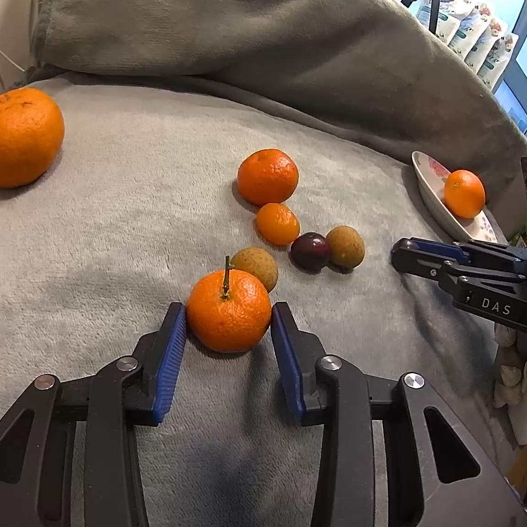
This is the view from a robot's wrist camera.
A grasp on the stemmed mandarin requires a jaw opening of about 3.6cm.
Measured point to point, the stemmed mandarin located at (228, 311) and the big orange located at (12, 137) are 14.6cm apart.
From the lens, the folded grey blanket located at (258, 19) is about 20.9cm away.
